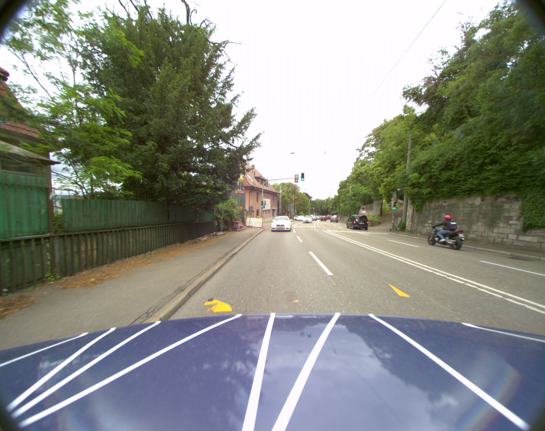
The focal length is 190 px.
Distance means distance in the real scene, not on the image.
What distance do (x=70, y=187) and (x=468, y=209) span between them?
18.9 metres

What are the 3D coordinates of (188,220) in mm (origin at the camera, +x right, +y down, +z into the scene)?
(-4232, 128, 9470)

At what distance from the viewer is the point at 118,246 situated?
5.34 metres

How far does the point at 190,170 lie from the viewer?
6.81 metres

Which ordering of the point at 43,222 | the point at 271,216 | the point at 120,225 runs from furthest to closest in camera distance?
the point at 271,216, the point at 120,225, the point at 43,222

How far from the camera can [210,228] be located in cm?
1235

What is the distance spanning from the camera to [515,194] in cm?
955

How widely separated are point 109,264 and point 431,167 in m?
19.0

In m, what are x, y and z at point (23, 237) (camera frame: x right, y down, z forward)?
(-4.39, 0.34, 3.36)

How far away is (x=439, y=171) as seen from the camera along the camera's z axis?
13385 millimetres

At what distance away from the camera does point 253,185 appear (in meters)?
28.3

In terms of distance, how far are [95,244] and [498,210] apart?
17.6 m

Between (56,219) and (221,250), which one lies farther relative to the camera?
(221,250)

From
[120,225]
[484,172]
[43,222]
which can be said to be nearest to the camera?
[43,222]

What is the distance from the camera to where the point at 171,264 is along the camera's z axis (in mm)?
5862

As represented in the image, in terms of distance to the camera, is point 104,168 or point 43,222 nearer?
point 43,222

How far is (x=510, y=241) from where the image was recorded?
382 inches

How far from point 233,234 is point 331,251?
7.76 meters

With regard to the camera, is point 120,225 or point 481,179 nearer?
point 120,225

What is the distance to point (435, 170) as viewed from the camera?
13233 millimetres

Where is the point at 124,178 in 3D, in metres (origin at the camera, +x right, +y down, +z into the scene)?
(-3.79, -0.98, 4.86)

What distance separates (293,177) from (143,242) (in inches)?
712

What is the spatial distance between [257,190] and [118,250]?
26476 mm
